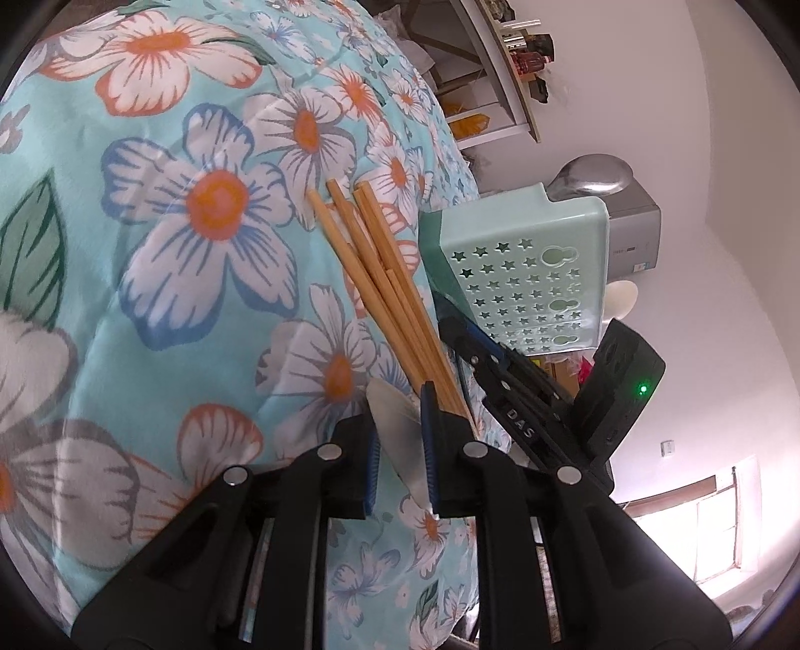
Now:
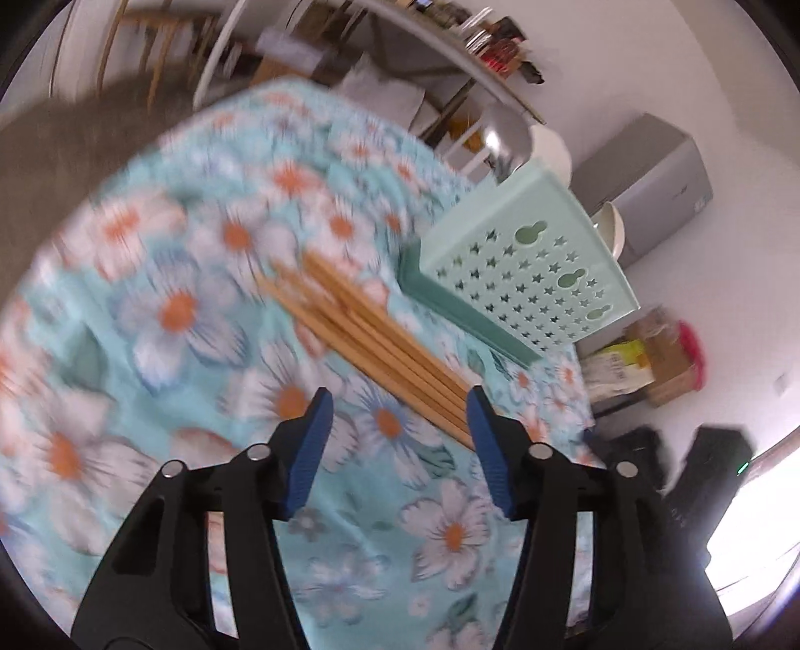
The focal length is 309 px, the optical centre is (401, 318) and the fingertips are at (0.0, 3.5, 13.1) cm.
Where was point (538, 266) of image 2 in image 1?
[543, 284]
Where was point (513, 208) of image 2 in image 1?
[558, 229]
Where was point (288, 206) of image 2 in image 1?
[357, 122]
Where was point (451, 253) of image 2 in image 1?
[477, 243]
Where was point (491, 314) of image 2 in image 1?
[477, 307]
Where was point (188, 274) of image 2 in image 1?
[240, 153]
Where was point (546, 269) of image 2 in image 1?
[548, 289]
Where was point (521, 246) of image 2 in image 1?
[542, 262]
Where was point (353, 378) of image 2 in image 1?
[383, 350]
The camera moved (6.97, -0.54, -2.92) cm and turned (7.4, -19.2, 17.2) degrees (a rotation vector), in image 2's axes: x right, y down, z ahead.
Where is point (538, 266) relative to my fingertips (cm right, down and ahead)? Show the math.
Same point in image 1: (543, 284)
Lens distortion: small
Corrected for the turn = (543, 284) rotated by (-7.4, 19.2, -17.2) degrees = (676, 253)
Parallax in x = 676 - 538 = 138 px
Pixels from centre = 676 - 401 = 275 px
Depth = (focal length × move right - pixels from centre × move ahead) / parallax = (309 × 6.97 - 275 × (-2.92)) / 138 = (2153.73 - (-803)) / 138 = 2956.73 / 138 = 21.4 cm
Right of the camera ≈ 10.3 cm
Down from the camera ≈ -3.9 cm
Offset = (right, down, depth) - fingertips = (10.3, -3.9, 21.4) - (0.0, 3.5, 13.1) = (10.3, -7.4, 8.3) cm
Would closing now pinch that exact spot? no
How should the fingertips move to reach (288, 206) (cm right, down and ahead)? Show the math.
Same point in image 1: (357, 122)
Lens distortion: large, but it has little effect on this depth
Corrected for the turn = (357, 122) rotated by (-7.4, 19.2, -17.2) degrees = (413, 181)
Parallax in x = 413 - 288 = 125 px
Pixels from centre = 413 - 401 = 12 px
Depth = (focal length × move right - pixels from centre × move ahead) / parallax = (309 × 6.97 - 12 × (-2.92)) / 125 = (2153.73 - (-35.04)) / 125 = 2188.77 / 125 = 17.5 cm
Right of the camera ≈ -7.1 cm
Down from the camera ≈ -7.0 cm
Offset = (right, down, depth) - fingertips = (-7.1, -7.0, 17.5) - (0.0, 3.5, 13.1) = (-7.1, -10.5, 4.4) cm
Would closing now pinch that exact spot? no
